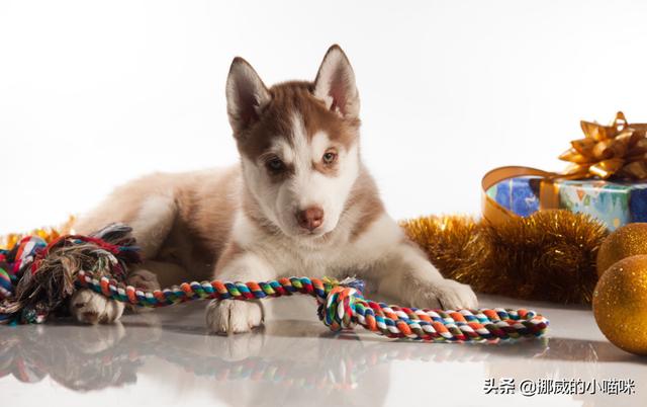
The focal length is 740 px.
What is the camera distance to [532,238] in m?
2.71

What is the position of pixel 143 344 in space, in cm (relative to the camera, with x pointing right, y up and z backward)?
(-55, -43, -225)

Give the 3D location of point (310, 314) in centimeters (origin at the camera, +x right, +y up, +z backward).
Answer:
(-4, -39, -262)

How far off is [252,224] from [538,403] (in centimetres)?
138

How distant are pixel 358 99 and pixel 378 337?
0.94 m

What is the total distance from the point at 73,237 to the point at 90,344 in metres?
0.49

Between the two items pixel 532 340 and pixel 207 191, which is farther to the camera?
pixel 207 191

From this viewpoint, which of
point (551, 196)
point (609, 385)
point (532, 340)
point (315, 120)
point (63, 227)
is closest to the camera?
point (609, 385)

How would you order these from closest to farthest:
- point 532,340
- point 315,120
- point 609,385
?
point 609,385, point 532,340, point 315,120

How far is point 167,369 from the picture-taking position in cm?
204

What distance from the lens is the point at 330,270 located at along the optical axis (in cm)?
275

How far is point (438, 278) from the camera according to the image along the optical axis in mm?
2523

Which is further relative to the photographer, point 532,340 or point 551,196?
point 551,196

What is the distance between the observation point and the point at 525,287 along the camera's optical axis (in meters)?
2.79

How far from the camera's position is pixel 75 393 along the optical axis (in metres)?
1.89

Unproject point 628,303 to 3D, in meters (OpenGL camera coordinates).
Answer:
(0.78, -0.25, -1.89)

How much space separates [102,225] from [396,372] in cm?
174

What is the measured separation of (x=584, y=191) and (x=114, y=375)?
6.36ft

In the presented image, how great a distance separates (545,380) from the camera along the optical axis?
6.15ft

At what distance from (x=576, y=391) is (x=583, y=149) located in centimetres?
161

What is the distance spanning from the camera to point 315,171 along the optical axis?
2516 millimetres

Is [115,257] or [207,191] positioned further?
[207,191]

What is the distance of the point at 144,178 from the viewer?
3.61 meters
